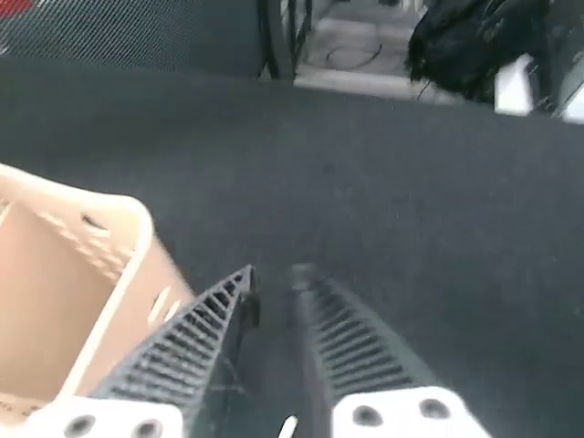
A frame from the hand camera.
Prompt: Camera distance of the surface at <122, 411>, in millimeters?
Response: Approx. 75 mm

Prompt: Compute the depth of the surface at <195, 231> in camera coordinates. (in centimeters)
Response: Approx. 30.4 cm

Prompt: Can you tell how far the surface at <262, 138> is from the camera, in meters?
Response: Approx. 0.335 m

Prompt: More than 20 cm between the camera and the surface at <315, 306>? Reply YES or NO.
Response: NO

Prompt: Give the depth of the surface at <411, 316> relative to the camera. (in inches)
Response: Approx. 10.7 in

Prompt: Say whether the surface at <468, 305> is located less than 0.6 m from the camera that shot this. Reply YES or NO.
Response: YES

